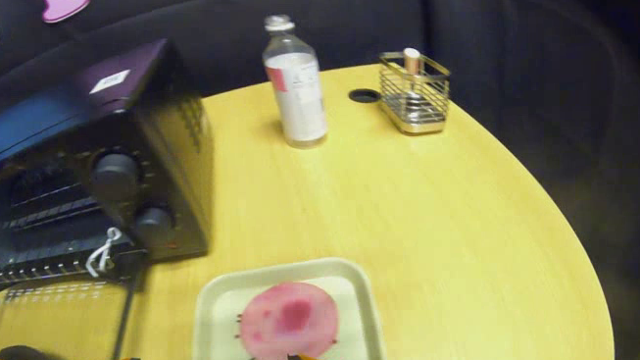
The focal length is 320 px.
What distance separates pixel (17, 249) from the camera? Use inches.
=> Somewhere near 10.5 inches.
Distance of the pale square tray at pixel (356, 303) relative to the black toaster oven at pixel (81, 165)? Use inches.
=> I'd say 10.1 inches.
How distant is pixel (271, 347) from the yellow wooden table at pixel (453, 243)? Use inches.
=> Straight line: 8.1 inches.
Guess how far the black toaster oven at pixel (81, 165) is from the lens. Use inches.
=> Depth: 7.5 inches.
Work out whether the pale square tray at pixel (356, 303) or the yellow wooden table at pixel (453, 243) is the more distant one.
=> The yellow wooden table is deeper.
